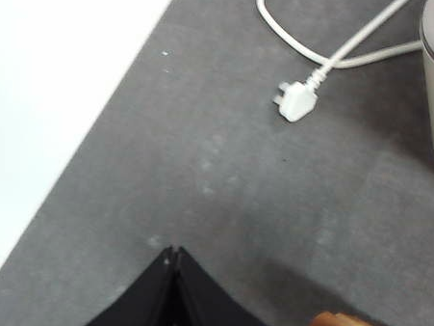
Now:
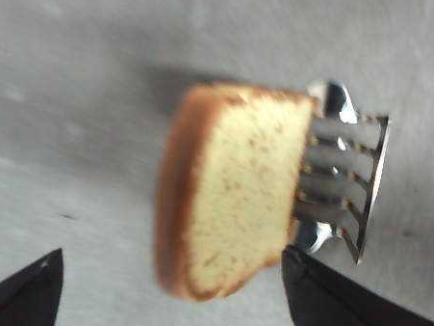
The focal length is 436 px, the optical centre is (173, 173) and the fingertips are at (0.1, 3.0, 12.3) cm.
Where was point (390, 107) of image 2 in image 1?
out of view
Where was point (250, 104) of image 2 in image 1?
out of view
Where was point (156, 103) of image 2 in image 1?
[267, 292]
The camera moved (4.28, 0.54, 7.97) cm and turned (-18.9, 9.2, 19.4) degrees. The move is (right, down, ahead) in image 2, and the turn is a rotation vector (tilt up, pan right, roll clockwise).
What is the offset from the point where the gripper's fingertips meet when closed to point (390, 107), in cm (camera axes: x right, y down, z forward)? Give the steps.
In image 1: out of view, so can't triangulate
Depth ≈ 27.8 cm
Right of the camera ≈ 13.7 cm
Down from the camera ≈ -4.1 cm
From the fingertips = (right, down, depth) − fingertips = (13.7, -4.1, 27.8) − (0.1, 3.0, 12.3) = (13.6, -7.1, 15.5) cm
Would the fingertips close on that exact spot? no
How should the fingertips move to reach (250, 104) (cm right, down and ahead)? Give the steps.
In image 1: out of view, so can't triangulate
Depth ≈ 20.5 cm
Right of the camera = (x − centre x) × depth / focal length = (250 − 173) × 20.5 / 436 = 3.6 cm
Down from the camera = (y − centre y) × depth / focal length = (104 − 173) × 20.5 / 436 = -3.2 cm
From the fingertips = (right, down, depth) − fingertips = (3.6, -3.2, 20.5) − (0.1, 3.0, 12.3) = (3.5, -6.2, 8.2) cm
Would the fingertips close on that exact spot? no
